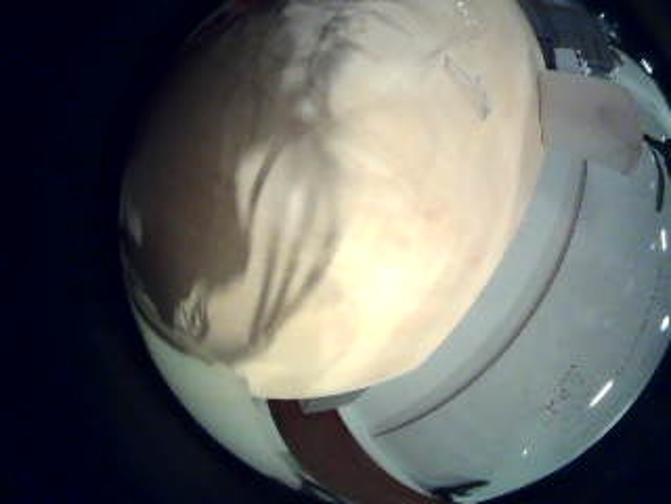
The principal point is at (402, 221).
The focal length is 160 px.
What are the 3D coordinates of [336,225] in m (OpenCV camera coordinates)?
(-0.029, 0.002, 0.066)

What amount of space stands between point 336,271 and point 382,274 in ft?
0.098

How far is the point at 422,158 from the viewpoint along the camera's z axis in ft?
0.262

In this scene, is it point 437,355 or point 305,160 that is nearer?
point 305,160

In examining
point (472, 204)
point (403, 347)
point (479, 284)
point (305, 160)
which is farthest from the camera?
point (479, 284)

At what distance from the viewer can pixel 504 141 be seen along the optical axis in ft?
0.413

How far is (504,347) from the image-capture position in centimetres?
47.2

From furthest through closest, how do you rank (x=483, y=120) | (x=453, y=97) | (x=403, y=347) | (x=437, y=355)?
(x=437, y=355) > (x=403, y=347) > (x=483, y=120) > (x=453, y=97)

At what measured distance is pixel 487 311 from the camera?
57.8 centimetres

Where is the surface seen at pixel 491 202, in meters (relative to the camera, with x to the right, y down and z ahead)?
(0.092, -0.020, 0.149)

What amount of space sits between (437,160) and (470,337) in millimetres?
792

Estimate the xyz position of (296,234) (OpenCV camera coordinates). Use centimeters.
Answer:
(-4.4, 0.5, 5.7)

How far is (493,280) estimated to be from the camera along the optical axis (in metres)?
0.614

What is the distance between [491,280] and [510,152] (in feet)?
2.128

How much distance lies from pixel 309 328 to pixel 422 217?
0.100 metres

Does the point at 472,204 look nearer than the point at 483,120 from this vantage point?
No

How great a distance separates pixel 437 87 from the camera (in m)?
0.067

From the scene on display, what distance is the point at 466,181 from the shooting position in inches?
4.32

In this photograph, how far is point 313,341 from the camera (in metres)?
0.081

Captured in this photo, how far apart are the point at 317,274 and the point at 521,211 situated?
31.2 centimetres

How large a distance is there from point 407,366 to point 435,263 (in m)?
0.248

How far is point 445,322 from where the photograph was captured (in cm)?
21.3

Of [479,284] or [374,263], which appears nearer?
[374,263]
